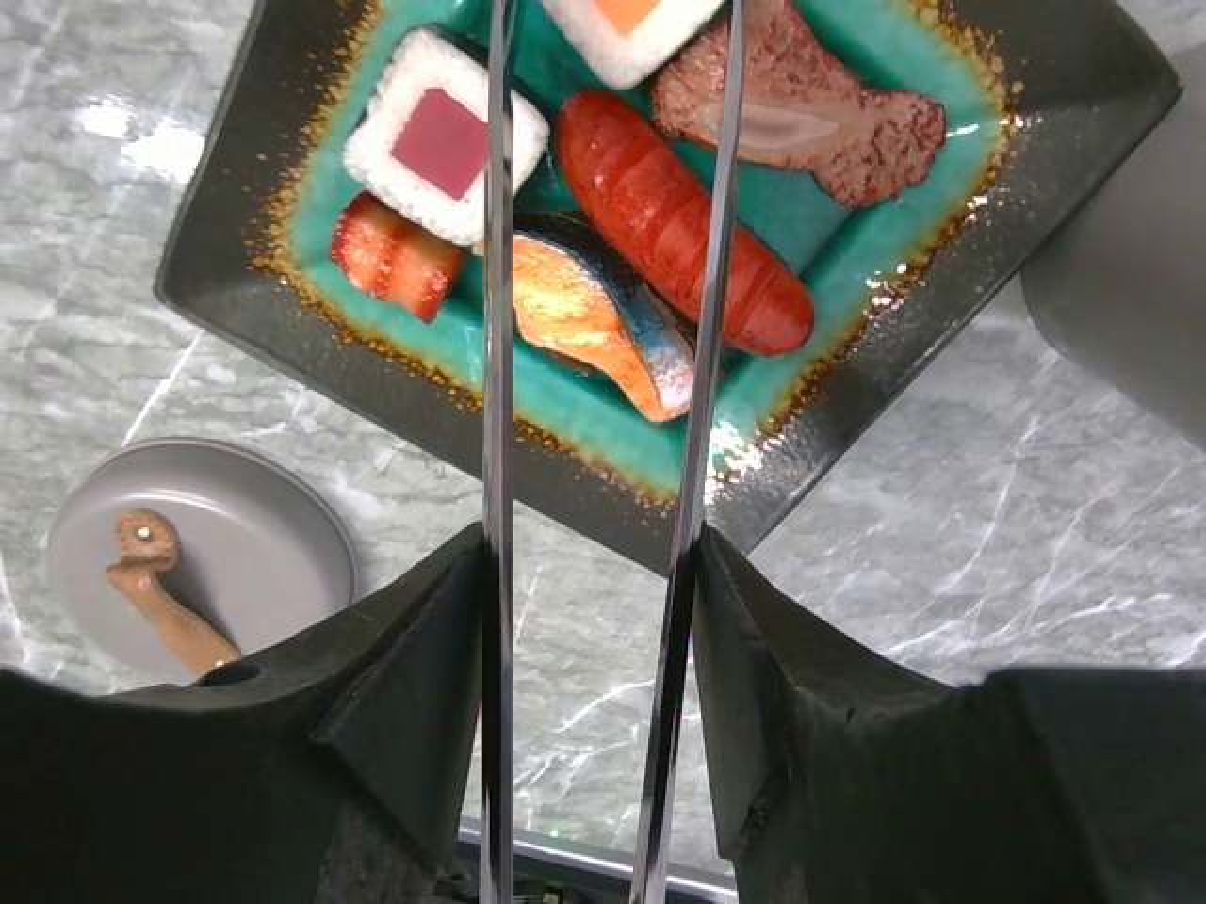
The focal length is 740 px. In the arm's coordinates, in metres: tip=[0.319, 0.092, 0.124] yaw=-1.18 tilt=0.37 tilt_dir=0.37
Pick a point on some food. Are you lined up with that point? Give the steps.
Food: at (869, 145)
Spot straight below the gripper: (599, 375)
Error right in the picture ≈ 0.075 m
Error up in the picture ≈ 0.063 m
Picture right, in the arm's axes = (cos(yaw), sin(yaw)) = (cos(-1.18), sin(-1.18)) = (0.381, -0.925)
Picture up, in the arm's axes = (-sin(yaw), cos(yaw)) = (0.925, 0.381)
Move = error right × picture right + error up × picture up = 0.075 × (0.381, -0.925) + 0.063 × (0.925, 0.381) = (0.087, -0.045) m
Target = tip + move = (0.319, 0.092) + (0.087, -0.045) = (0.406, 0.047) m
Distance to move = √(0.087² + (-0.045)²) = 0.098 m
Lined up (within 0.02 m)? 0.098 ≥ 0.02, so no
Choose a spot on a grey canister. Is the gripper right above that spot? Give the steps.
Grey canister: at (1116, 287)
Spot straight below the gripper: (599, 375)
Error right in the picture ≈ 0.141 m
Error up in the picture ≈ 0.030 m
Picture right, in the arm's axes = (cos(yaw), sin(yaw)) = (cos(-1.18), sin(-1.18)) = (0.381, -0.925)
Picture up, in the arm's axes = (-sin(yaw), cos(yaw)) = (0.925, 0.381)
Move = error right × picture right + error up × picture up = 0.141 × (0.381, -0.925) + 0.030 × (0.925, 0.381) = (0.081, -0.119) m
Target = tip + move = (0.319, 0.092) + (0.081, -0.119) = (0.400, -0.027) m
Distance to move = √(0.081² + (-0.119)²) = 0.144 m
Lined up (within 0.02 m)? 0.144 ≥ 0.02, so no
